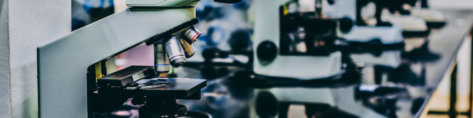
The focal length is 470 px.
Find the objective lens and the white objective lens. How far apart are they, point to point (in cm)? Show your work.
Objective lens: at (174, 51), depth ~ 54.5 cm
White objective lens: at (161, 59), depth ~ 57.2 cm
Gap in the image plane ~ 2.2 cm
Depth gap = 57.2 - 54.5 = 2.7 cm
Distance = sqrt(gap in the image plane**2 + depth gap**2) = sqrt(2.2**2 + 2.7**2) = 3.5 cm
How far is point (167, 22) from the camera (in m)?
0.558
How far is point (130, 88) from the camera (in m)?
0.555
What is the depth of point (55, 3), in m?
0.740
